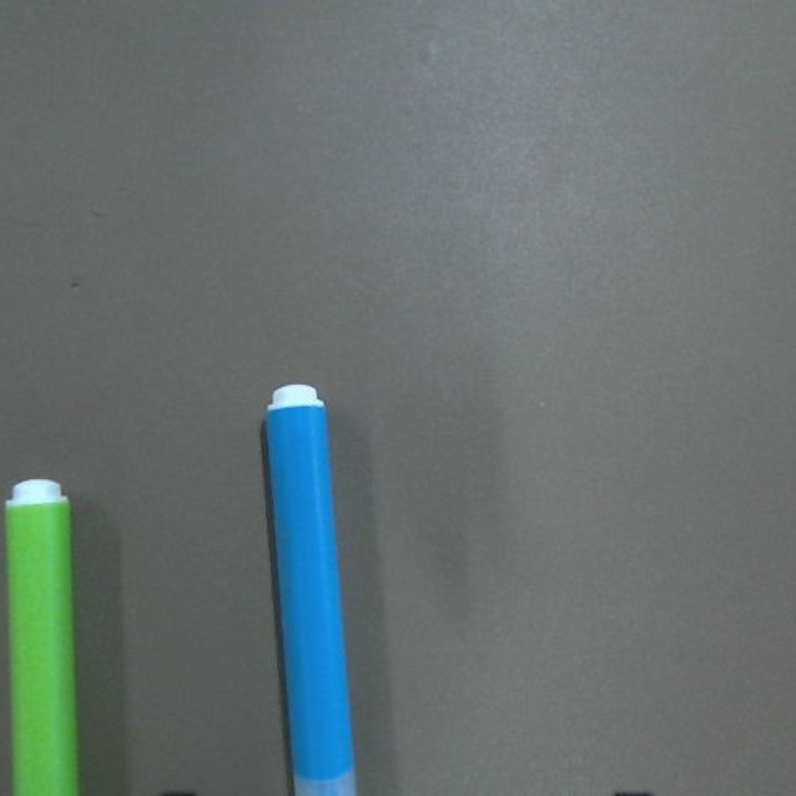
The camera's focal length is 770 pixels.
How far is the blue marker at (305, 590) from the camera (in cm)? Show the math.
Actual size ~ 1.5 cm
Opposite edges: (281, 593), (339, 588)
Size in the image = sqrt((339 - 281)**2 + (593 - 588)**2) = 58 px
Depth = focal length * actual size / size in the image = 770 * 1.5 / 58 = 19.9 cm
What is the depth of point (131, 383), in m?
0.213
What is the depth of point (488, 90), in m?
0.227
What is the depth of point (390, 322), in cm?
21.7
